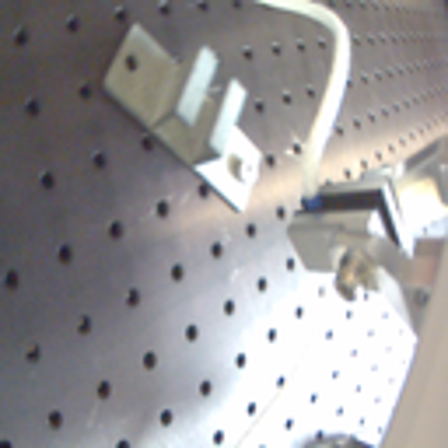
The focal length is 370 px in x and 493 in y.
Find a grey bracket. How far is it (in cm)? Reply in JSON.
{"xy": [169, 99], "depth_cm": 15.8}
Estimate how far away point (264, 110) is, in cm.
21.2
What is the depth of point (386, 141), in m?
0.296
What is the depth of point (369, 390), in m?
0.276
